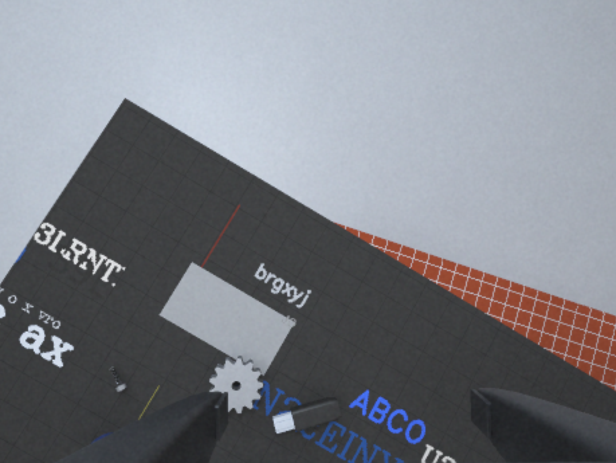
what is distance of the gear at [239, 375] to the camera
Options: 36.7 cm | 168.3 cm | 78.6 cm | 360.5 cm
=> 36.7 cm
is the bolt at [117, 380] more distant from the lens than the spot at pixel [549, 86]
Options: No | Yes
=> No
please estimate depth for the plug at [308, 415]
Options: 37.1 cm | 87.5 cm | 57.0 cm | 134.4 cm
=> 37.1 cm
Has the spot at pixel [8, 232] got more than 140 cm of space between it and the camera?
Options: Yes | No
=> No
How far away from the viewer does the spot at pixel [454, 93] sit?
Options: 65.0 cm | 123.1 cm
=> 123.1 cm
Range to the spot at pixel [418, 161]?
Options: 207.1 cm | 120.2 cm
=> 120.2 cm
